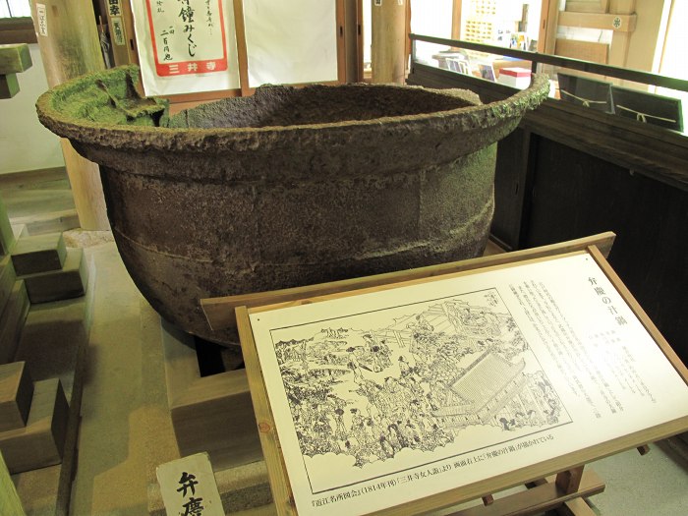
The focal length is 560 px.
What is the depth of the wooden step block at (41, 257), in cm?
269.5
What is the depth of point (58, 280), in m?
2.71
